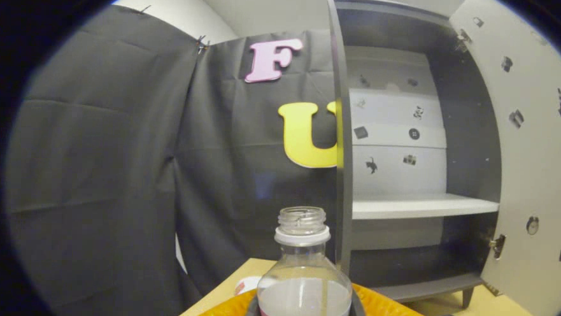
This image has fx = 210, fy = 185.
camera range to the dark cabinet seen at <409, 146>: 0.569 metres
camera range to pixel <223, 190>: 0.886 metres
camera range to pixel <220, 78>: 1.044 metres
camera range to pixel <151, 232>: 0.724 metres
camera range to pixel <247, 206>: 0.859 metres
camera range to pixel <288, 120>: 0.890 metres
